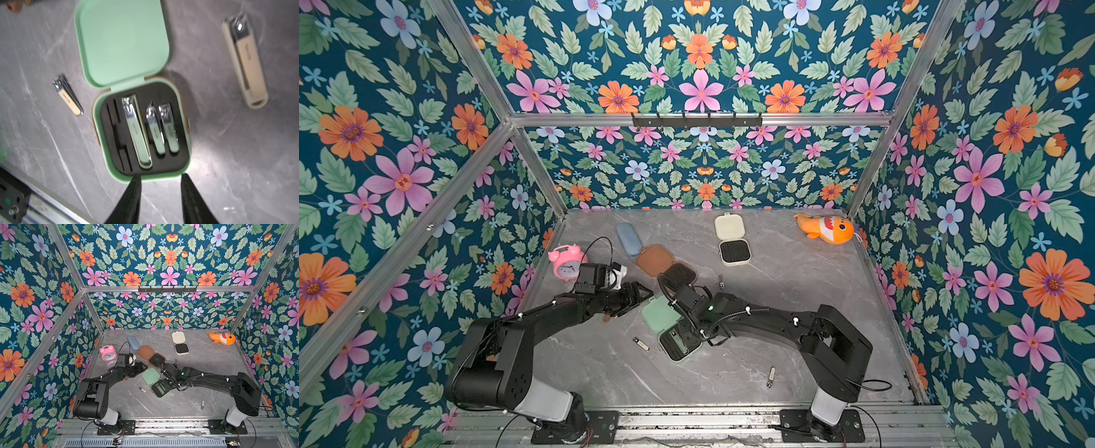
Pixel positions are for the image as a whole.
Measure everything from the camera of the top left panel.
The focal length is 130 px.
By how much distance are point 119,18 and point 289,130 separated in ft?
0.718

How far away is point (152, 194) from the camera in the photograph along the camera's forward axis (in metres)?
0.171

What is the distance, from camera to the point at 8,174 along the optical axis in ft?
0.772

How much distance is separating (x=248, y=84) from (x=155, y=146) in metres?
0.114

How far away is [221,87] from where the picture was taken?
0.134m

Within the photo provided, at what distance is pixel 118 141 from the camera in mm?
163

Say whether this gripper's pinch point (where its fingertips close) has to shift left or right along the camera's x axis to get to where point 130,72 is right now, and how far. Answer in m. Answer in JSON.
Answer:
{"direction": "left", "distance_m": 0.026}

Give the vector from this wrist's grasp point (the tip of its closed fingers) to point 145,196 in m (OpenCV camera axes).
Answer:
(-0.009, 0.058, 0.078)

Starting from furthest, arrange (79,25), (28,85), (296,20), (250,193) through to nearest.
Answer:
1. (28,85)
2. (79,25)
3. (250,193)
4. (296,20)

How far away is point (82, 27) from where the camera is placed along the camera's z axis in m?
0.165

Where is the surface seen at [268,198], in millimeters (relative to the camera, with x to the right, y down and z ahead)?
(134, 91, 138)

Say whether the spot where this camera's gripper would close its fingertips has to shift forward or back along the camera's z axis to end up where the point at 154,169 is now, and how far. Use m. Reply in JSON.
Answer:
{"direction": "forward", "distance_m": 0.059}

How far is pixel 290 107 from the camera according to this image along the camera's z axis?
122mm

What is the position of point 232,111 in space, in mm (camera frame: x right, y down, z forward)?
(91, 0, 135)

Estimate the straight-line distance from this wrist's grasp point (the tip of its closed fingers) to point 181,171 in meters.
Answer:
0.063

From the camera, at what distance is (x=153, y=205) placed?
0.172m

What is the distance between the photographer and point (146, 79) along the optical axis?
0.144 meters

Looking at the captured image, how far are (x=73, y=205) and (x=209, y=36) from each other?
11.63 inches

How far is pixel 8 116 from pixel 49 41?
0.145 meters

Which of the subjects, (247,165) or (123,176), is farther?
(123,176)

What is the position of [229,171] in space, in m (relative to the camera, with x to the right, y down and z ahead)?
(0.093, 0.065, 0.144)

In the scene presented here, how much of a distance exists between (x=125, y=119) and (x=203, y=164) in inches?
4.21

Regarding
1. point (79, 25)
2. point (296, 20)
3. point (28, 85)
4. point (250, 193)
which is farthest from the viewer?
point (28, 85)

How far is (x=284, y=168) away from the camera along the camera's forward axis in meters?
0.130

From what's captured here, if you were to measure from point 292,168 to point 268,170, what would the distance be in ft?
0.072

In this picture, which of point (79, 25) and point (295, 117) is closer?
point (295, 117)
